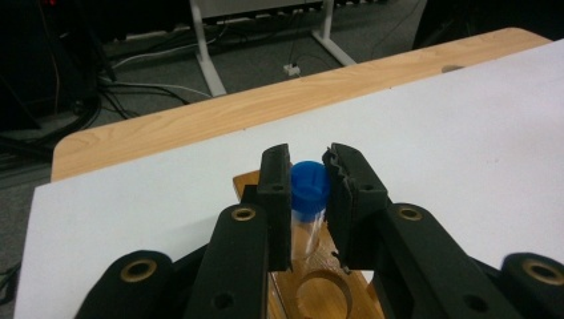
Q: Has the point at column 273, row 83 got more than 70cm of space between it and the camera? (Y/N)
A: Y
Q: i need the depth for the point at column 334, row 190
Report lengths in cm. Round it.
A: It's 9cm away.
Q: Depth reading at the point at column 559, row 182, in cm? Round it.
A: Maybe 27cm.
Q: Who's farther from the camera here, the point at column 177, row 154 or the point at column 274, row 89?
A: The point at column 274, row 89.
Q: Which of the two, the point at column 36, row 85 or the point at column 334, row 52, is further from the camera?
A: Looks like the point at column 334, row 52.
Q: Calculate the distance from the point at column 36, row 85 to the point at column 177, row 154. Report lengths in cm. Round it.
A: Estimated: 120cm.
